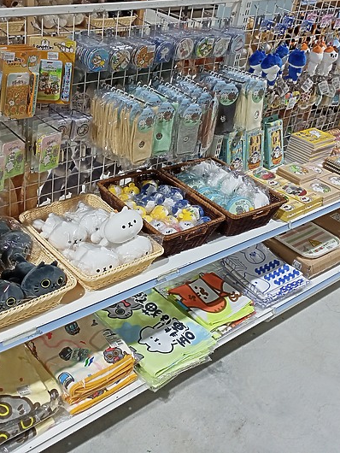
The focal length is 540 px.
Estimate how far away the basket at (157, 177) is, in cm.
178.7
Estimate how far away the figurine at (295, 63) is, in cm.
196.0
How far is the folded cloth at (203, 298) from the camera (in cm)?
200.2
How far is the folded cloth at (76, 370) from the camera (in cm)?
173.7
